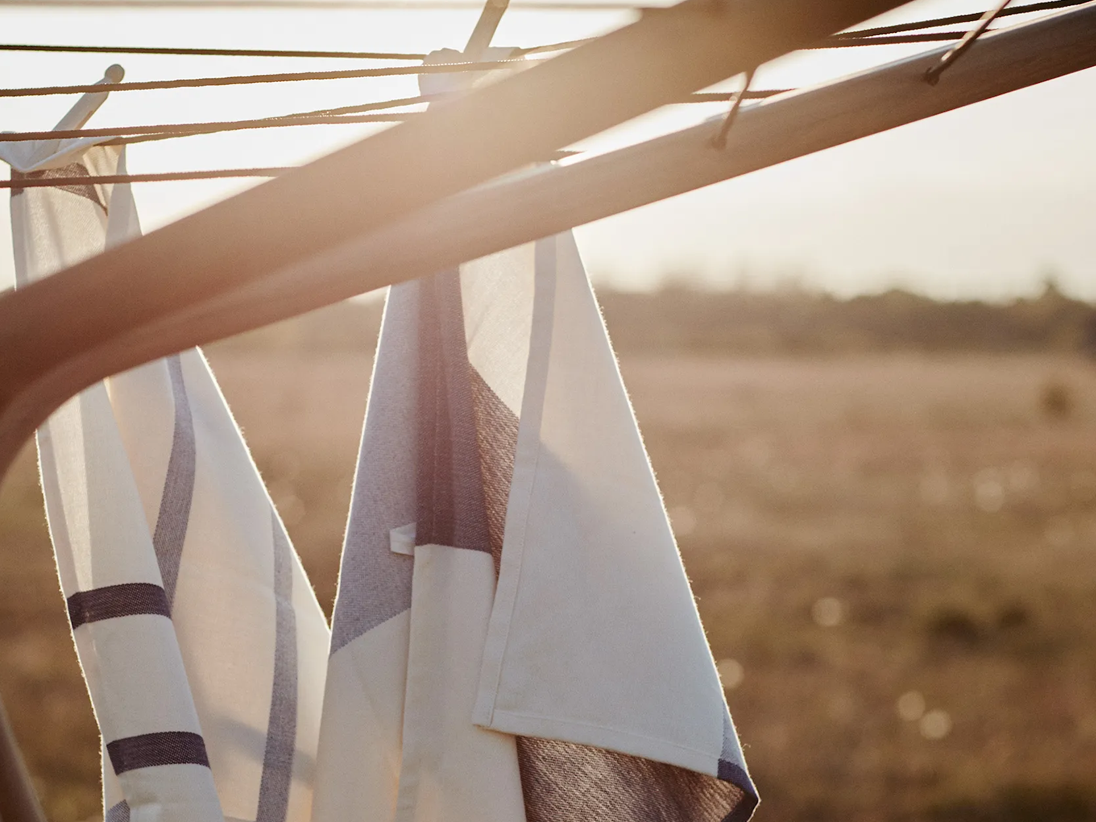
<question>The point at (264,782) is how far from the camera in metres? Number only.</question>
<answer>1.31</answer>
<question>From the point at (264,782), how far is the hanging tea towel at (189,714) in metres? Number only.</question>
<answer>0.15</answer>
<question>Does the gap between the lens and the point at (834,105) exceed 0.5m? Return a boolean.</question>
<answer>True</answer>
